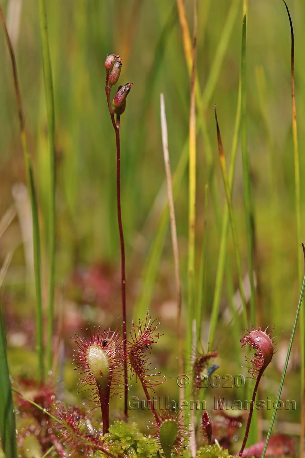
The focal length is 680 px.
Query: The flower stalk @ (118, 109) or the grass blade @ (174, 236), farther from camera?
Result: the grass blade
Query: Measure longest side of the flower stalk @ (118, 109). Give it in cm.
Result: 7.8 cm
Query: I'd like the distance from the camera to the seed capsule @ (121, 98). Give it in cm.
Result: 14.7 cm
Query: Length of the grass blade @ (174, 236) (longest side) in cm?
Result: 8.2 cm
